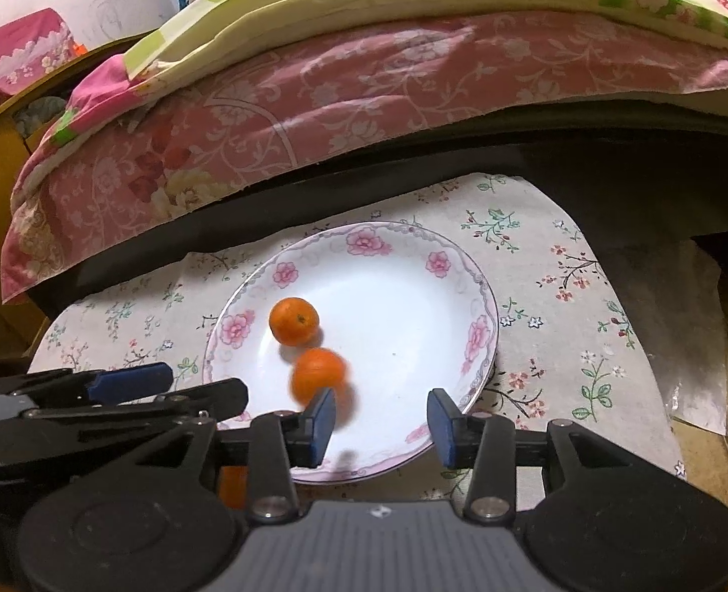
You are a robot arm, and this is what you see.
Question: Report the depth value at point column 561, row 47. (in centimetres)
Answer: 22.8 centimetres

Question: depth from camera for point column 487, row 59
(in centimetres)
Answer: 24.4 centimetres

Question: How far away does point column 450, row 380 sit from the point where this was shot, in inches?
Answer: 7.7 inches

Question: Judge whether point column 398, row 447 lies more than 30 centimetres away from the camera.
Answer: no

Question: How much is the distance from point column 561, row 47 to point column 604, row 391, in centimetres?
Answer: 27.1 centimetres

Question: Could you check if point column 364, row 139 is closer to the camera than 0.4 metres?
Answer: yes

